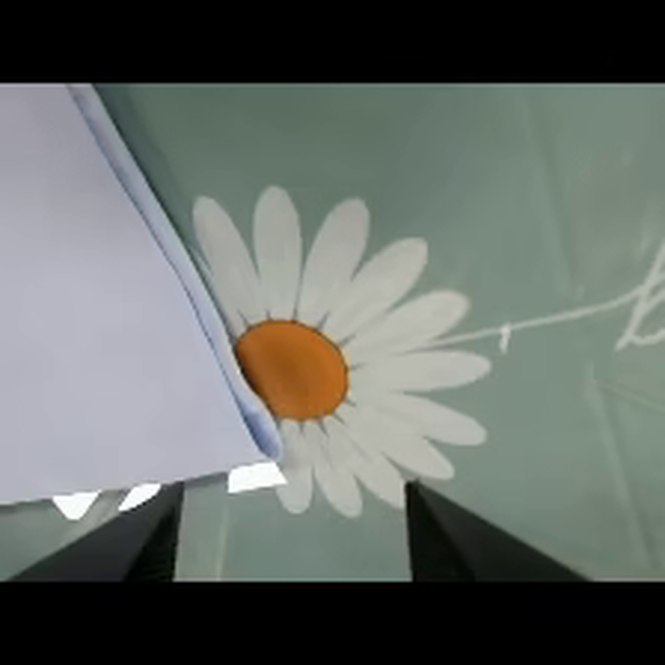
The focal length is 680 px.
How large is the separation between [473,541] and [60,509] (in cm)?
20.3

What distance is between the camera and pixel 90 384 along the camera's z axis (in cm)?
24.7

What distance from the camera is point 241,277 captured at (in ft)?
0.667

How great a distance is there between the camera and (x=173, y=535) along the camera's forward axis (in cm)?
18.3

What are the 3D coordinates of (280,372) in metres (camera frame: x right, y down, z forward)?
(-0.002, 0.001, 0.218)

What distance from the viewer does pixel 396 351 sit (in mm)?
203

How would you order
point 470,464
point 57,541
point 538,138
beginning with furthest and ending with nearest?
1. point 57,541
2. point 470,464
3. point 538,138

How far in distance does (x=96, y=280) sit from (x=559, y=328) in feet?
0.462

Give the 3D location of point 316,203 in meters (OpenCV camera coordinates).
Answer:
(0.008, -0.045, 0.185)

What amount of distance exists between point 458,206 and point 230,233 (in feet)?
0.211

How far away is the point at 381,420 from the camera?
0.218 meters

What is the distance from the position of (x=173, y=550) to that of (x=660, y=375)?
5.48 inches

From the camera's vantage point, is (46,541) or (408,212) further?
(46,541)

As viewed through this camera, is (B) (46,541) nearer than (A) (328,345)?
No

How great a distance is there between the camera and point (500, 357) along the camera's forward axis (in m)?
0.194

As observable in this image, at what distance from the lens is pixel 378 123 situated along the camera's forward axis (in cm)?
17.0

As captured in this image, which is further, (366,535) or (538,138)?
(366,535)

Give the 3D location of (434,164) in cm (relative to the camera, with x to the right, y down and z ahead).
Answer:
(3.7, -5.2, 17.1)

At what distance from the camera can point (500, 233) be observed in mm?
176

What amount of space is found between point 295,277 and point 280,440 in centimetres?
6.3

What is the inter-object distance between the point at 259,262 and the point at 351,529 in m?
0.108

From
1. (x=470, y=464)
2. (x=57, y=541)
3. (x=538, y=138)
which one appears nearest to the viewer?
(x=538, y=138)

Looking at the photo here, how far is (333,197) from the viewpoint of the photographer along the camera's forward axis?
7.20 inches
